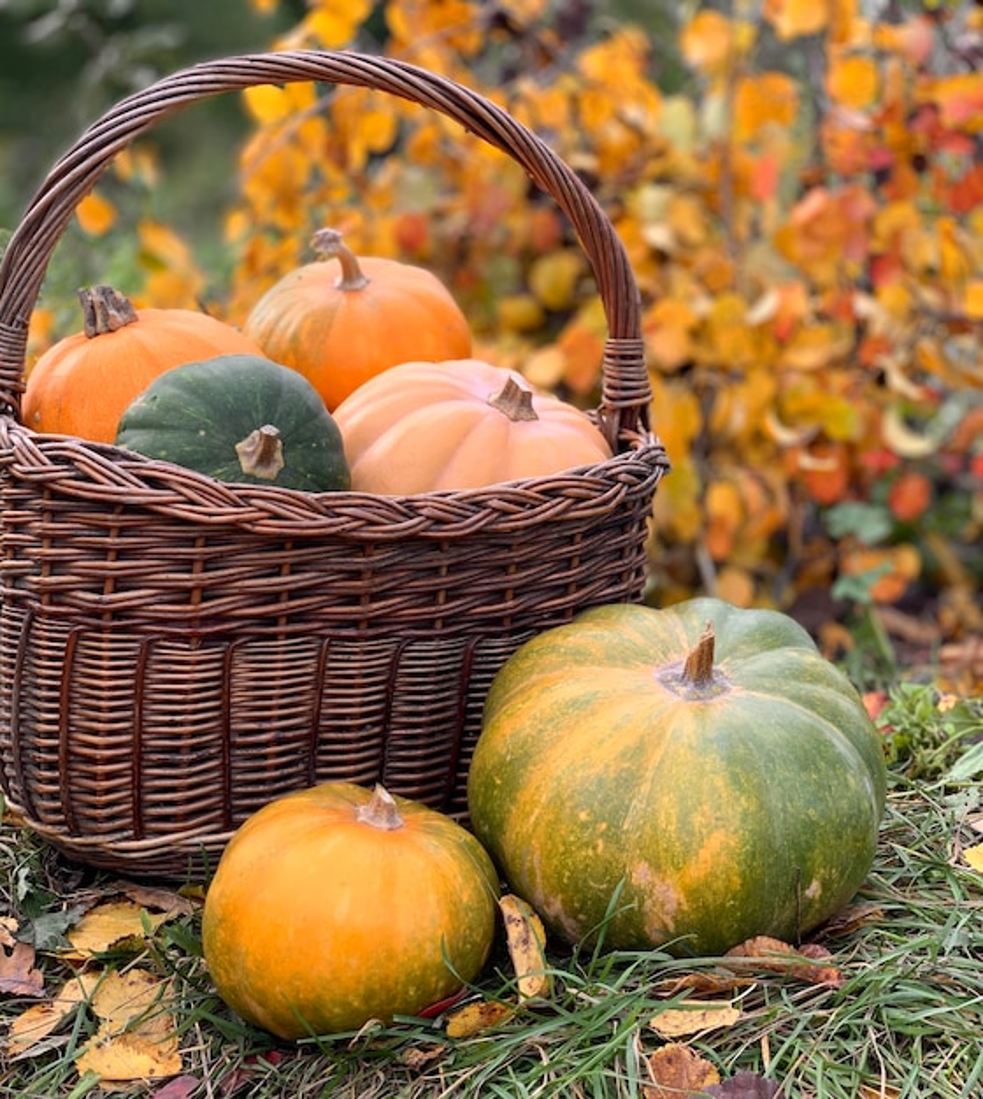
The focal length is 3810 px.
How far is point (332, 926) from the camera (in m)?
2.13
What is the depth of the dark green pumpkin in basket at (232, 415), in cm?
226.8
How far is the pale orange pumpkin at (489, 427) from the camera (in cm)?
234.1
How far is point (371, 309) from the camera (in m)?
2.46
